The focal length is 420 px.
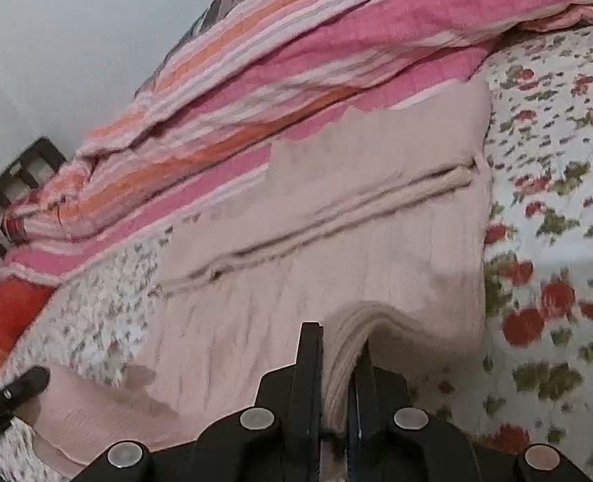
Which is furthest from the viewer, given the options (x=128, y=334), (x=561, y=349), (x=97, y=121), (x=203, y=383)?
(x=97, y=121)

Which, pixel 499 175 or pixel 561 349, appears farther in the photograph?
pixel 499 175

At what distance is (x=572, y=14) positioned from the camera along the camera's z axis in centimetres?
37.5

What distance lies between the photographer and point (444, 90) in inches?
17.54

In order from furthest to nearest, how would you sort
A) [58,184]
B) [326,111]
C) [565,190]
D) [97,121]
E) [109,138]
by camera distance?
[97,121]
[58,184]
[109,138]
[326,111]
[565,190]

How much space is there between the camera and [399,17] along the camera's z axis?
455 mm

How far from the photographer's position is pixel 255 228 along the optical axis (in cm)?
42.4

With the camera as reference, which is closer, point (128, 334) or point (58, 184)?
point (128, 334)

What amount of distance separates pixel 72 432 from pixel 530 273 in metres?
0.31

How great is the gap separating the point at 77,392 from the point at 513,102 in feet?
1.47

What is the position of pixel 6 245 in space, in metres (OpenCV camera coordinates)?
(-0.941, 0.021, 1.140)

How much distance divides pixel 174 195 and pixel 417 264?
0.60 metres

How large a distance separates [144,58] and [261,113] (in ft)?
1.88

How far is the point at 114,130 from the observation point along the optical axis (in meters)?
0.78

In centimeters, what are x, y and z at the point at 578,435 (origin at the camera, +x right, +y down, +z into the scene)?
(12.1, 8.7, 14.1)

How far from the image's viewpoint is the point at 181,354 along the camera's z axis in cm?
36.1

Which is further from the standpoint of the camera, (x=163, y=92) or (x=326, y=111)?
(x=163, y=92)

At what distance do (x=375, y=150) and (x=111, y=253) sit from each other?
619 mm

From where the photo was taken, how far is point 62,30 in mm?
996

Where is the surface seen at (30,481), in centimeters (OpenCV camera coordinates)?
(-33.4, 29.4, 38.4)

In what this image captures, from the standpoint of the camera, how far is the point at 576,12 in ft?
1.22

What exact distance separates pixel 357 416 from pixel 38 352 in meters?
0.79

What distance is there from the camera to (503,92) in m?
0.38
